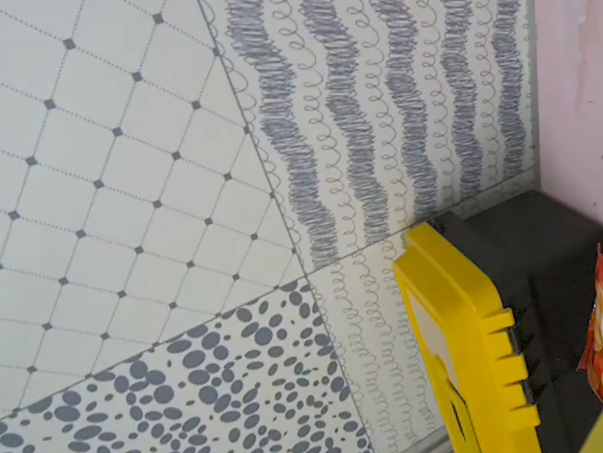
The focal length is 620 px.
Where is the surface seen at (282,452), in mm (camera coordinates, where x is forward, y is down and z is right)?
(815, 251, -11)

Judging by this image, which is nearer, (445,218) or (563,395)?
(563,395)

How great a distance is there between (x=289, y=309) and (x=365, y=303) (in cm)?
8.6

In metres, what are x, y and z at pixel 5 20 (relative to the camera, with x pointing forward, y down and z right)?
(0.468, -0.123, -0.173)

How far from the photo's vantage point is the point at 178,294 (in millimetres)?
631

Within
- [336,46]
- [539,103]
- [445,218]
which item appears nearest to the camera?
[336,46]

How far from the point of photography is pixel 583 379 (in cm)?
56.1

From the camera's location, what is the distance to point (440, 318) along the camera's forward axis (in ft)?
1.738

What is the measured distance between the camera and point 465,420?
0.608 m

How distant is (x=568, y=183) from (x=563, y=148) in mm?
37

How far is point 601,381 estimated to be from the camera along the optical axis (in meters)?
0.474

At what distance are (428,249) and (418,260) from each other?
0.015 m

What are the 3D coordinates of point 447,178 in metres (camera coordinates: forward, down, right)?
(0.645, -0.047, 0.153)

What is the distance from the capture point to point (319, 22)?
51.5 cm

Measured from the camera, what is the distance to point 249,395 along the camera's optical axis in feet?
2.422

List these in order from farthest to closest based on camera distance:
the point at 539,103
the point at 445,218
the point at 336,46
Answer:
1. the point at 445,218
2. the point at 539,103
3. the point at 336,46

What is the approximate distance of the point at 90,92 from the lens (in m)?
0.506

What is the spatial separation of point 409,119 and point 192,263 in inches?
8.91

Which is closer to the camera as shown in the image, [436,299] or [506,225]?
[436,299]

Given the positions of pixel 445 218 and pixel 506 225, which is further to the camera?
pixel 445 218

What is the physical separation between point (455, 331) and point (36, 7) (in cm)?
36.4

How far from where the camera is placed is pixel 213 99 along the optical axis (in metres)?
0.531

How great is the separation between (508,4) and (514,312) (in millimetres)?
270
